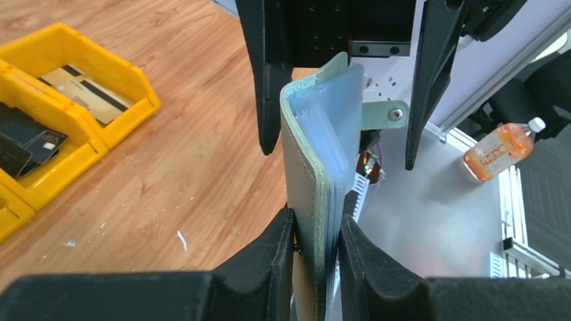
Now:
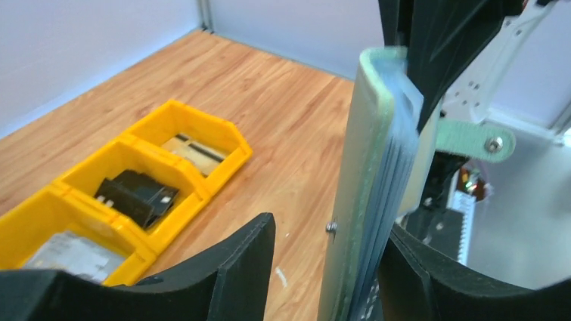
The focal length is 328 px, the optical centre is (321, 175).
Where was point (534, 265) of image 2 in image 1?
[404, 242]
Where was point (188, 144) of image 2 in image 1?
[80, 81]
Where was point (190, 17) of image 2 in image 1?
out of view
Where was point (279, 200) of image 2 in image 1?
[186, 161]
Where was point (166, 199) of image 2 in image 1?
[50, 146]
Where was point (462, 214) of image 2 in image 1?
[357, 194]
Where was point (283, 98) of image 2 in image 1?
[201, 46]
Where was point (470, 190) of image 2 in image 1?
[366, 173]
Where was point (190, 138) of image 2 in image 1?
[82, 74]
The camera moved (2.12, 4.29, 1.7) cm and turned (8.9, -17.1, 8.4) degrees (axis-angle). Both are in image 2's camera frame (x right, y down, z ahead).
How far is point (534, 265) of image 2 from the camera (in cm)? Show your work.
Same point in image 1: (404, 242)
Lens distortion: small
Without the rotation = (404, 242) rotated by (-8.9, 17.1, -8.4) degrees = (543, 288)
Parallax in y = 288 - 265 = 23 px
Pixels from centre = 288 - 175 = 113 px
Depth = (focal length * move down - pixels from centre * move ahead) / parallax = (328 * 4.29 - 113 * 1.7) / 23 = (1407.12 - 192.1) / 23 = 1215.02 / 23 = 52.8 cm
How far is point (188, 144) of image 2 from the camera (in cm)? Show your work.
Same point in image 1: (80, 81)
Lens distortion: small
Without the rotation = (80, 81) rotated by (-8.9, 17.1, -8.4) degrees = (205, 167)
Parallax in y = 167 - 144 = 23 px
Pixels from centre = 167 - 175 = -8 px
Depth = (focal length * move down - pixels from centre * move ahead) / parallax = (328 * 4.29 - (-8) * 1.7) / 23 = (1407.12 - (-13.6)) / 23 = 1420.72 / 23 = 61.8 cm
